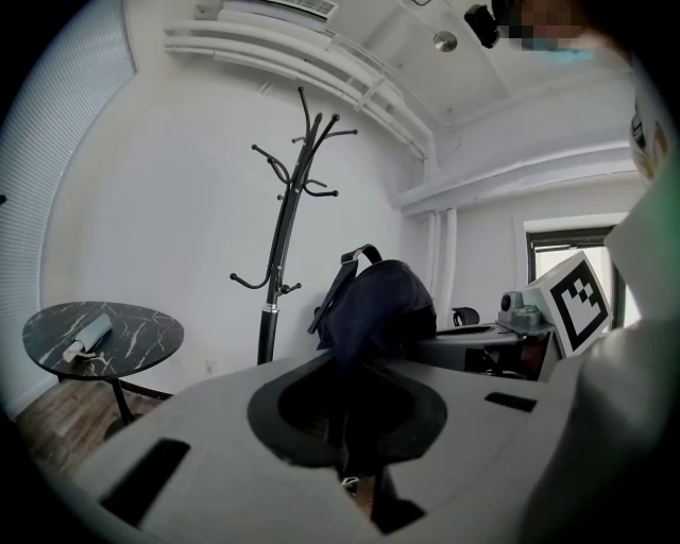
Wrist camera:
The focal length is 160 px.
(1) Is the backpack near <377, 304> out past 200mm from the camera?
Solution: No
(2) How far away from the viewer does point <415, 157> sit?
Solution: I'd estimate 1636mm.
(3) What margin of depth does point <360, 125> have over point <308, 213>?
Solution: Around 246mm deeper.
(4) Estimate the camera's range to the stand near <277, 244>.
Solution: It's 450mm away.
